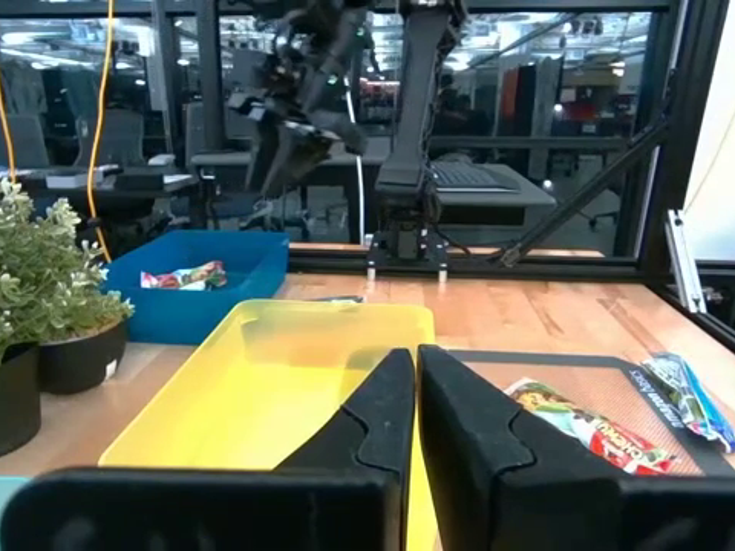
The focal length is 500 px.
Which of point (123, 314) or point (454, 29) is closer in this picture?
point (123, 314)

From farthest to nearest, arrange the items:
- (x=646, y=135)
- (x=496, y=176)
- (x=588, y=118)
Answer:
(x=588, y=118), (x=496, y=176), (x=646, y=135)

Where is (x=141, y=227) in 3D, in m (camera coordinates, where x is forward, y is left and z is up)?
(2.244, 1.038, 0.221)

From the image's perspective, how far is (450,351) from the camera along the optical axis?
539mm

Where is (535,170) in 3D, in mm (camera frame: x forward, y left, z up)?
(2988, -1000, 627)

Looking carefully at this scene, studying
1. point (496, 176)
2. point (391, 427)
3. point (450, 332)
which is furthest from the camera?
point (496, 176)

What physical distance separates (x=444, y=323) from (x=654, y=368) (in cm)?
22.7

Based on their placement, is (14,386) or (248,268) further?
(248,268)

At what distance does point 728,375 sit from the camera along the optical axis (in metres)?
0.499

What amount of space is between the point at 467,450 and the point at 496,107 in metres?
3.104

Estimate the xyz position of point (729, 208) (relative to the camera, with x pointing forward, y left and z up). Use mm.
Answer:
(754, -545, 100)

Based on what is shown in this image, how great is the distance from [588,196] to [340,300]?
39.0 cm

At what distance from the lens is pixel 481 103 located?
290.8cm

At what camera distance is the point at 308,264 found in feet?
2.618

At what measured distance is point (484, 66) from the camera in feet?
9.389

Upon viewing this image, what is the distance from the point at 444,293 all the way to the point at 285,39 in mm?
396

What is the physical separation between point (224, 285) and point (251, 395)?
0.317m

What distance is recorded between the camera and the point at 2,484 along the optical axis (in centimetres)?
24.9

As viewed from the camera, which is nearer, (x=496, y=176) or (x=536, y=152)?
(x=496, y=176)

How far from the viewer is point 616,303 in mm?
673

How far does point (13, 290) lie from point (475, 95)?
115.21 inches

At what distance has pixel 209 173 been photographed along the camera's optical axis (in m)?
1.036

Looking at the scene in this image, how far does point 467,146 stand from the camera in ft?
9.736
